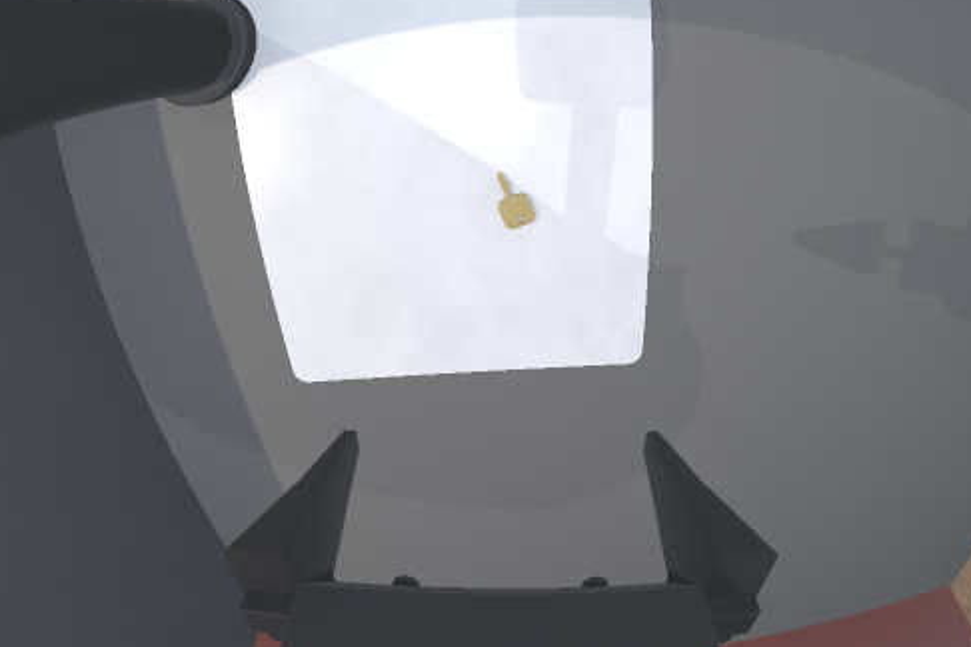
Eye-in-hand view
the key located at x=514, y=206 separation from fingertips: 25.9 centimetres
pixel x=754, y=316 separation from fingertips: 34.9 centimetres
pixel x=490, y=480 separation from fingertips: 36.6 centimetres
